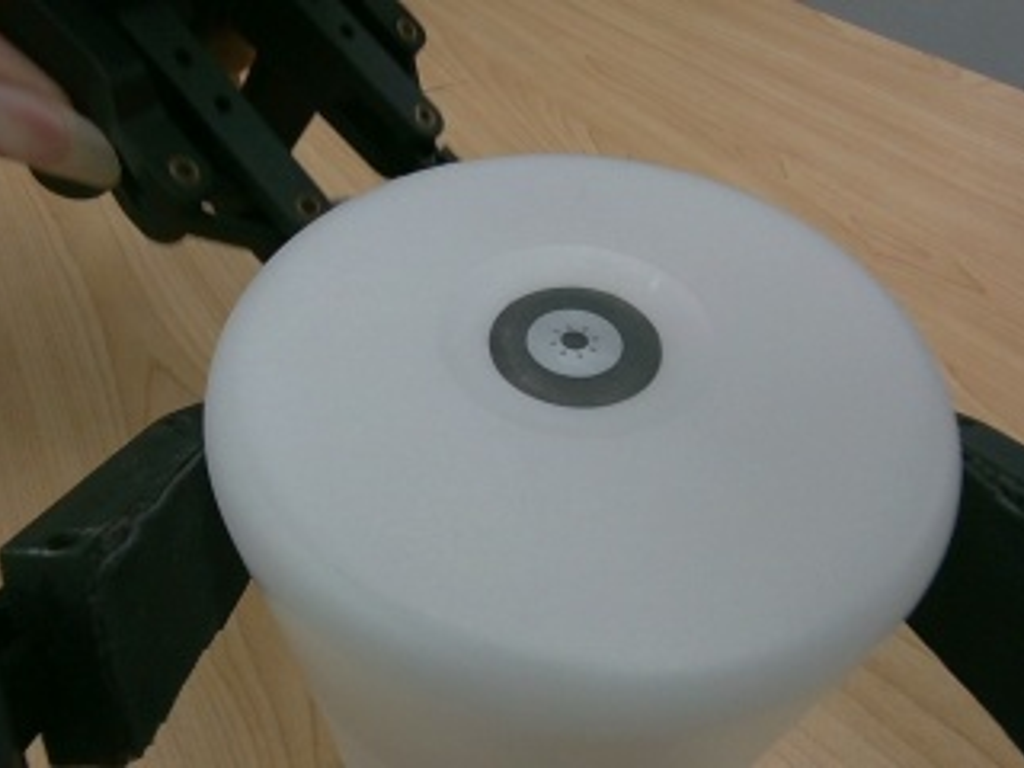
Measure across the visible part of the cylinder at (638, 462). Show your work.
Real size ~ 7.0 cm
Endpoints: (209, 462), (958, 462)
Size in the image = 958 - 209 = 749 px
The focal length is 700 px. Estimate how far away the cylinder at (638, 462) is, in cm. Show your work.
Distance = focal length * real size / size in the image = 700 * 7.0 / 749 = 6.5 cm
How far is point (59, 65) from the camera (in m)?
0.118
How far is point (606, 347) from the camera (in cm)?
7.0
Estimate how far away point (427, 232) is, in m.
0.081
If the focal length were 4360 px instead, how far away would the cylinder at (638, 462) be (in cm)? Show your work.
Distance = focal length * real size / size in the image = 4360 * 7.0 / 749 = 40.7 cm
